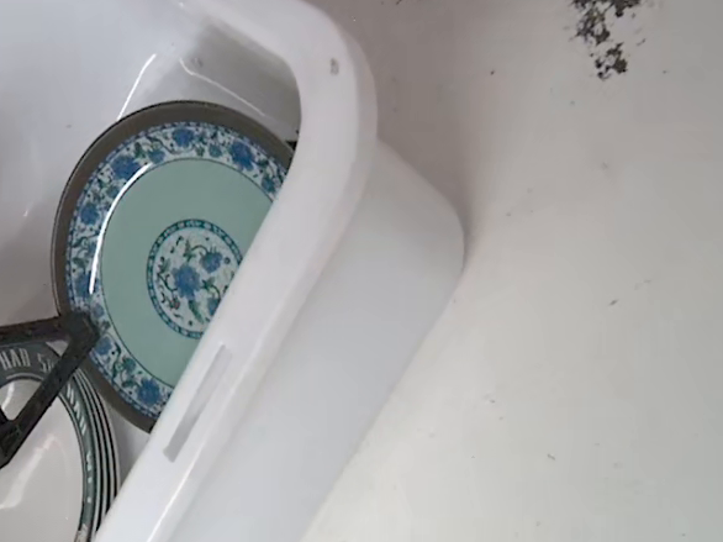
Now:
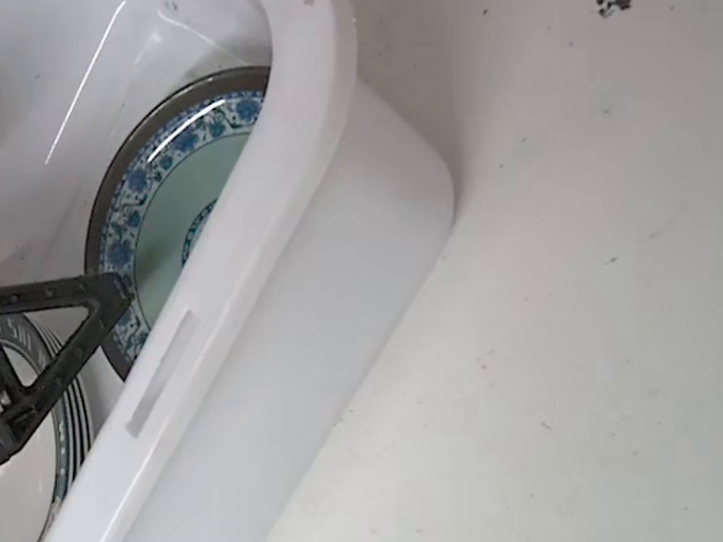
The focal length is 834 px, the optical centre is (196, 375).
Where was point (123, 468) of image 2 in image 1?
[159, 493]
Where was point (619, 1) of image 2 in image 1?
[616, 65]
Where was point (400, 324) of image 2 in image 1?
[414, 361]
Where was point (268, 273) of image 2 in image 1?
[296, 312]
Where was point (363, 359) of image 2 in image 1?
[379, 394]
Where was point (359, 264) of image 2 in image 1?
[377, 305]
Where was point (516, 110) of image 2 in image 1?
[521, 163]
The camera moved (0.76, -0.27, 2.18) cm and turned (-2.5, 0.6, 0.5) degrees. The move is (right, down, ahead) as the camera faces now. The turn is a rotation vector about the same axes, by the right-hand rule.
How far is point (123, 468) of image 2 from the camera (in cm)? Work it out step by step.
Match in image 1: (159, 493)
Lens distortion: small, but non-square pixels can throw off triangulation
Depth ≈ 23.7 cm
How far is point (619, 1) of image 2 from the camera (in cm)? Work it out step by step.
Match in image 1: (616, 65)
Lens distortion: small, but non-square pixels can throw off triangulation
Depth ≈ 29.8 cm
